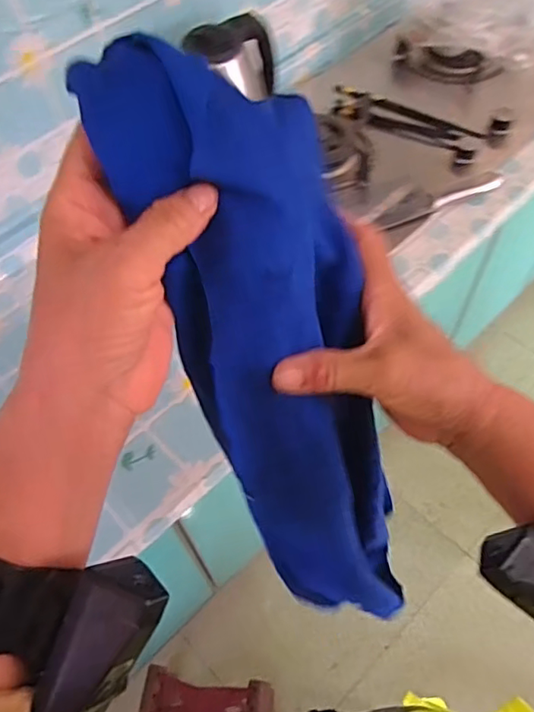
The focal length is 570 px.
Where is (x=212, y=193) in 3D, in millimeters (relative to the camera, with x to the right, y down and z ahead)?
(-24, -71, 250)

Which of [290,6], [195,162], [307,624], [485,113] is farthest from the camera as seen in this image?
[307,624]

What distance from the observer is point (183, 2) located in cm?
88.0

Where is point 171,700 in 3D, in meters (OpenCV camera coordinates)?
(-0.182, 0.655, 1.044)

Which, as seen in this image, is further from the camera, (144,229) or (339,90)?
(339,90)

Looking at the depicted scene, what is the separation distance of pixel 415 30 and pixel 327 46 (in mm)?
168

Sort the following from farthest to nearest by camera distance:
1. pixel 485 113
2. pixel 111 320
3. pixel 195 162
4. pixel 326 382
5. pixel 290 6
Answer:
pixel 485 113 > pixel 290 6 > pixel 326 382 > pixel 195 162 > pixel 111 320

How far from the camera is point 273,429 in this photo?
0.322 metres

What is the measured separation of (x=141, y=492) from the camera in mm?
703

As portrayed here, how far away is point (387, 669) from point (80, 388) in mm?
1263

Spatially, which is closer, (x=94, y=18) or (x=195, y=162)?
(x=195, y=162)

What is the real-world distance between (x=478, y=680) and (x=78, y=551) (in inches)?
49.40

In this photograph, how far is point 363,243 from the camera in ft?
1.103

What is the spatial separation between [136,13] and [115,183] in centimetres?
74.2

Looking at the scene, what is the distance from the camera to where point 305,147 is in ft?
0.933

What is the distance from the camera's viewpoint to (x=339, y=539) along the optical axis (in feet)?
1.340

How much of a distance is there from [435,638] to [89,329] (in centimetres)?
128.8

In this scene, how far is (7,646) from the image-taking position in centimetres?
21.1

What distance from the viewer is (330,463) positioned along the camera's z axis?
0.355 m

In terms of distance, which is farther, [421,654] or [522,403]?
[421,654]

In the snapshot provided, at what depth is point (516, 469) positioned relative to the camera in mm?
298

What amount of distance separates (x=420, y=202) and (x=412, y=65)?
44.4cm

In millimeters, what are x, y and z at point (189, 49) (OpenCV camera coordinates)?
(-117, -460, 859)
